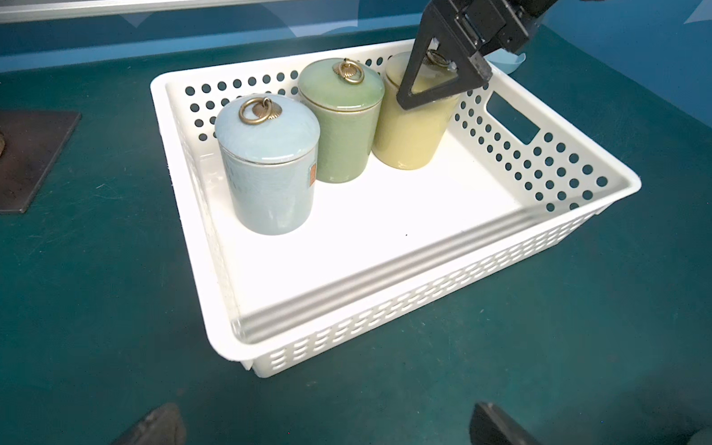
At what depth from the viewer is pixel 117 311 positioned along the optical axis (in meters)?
0.207

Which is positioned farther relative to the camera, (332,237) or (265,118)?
(332,237)

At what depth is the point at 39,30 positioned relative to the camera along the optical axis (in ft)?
1.120

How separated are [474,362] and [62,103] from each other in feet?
1.632

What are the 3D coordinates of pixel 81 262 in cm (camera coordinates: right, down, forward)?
(-22.4, 3.0, 22.4)

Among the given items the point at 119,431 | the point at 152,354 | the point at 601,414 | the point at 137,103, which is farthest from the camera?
the point at 137,103

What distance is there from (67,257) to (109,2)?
0.289m

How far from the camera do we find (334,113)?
0.826 feet

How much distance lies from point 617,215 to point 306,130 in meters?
0.346

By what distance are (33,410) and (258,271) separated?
16.0cm

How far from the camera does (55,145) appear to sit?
28.6 cm

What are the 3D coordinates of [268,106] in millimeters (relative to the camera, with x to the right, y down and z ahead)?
(-65, -78, 217)

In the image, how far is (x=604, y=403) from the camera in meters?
0.234

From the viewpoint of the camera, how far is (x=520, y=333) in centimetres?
25.4

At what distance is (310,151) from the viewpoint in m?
0.219

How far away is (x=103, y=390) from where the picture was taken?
178 millimetres

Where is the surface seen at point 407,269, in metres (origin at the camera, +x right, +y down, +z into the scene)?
(0.044, 0.040, 0.268)

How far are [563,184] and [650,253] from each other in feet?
0.381

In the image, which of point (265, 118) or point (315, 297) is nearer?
point (265, 118)

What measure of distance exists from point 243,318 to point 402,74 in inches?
9.43

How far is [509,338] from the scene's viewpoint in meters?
0.250

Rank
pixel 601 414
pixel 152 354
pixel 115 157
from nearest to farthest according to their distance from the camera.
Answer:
pixel 152 354 → pixel 601 414 → pixel 115 157

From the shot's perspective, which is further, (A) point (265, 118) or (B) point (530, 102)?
(B) point (530, 102)
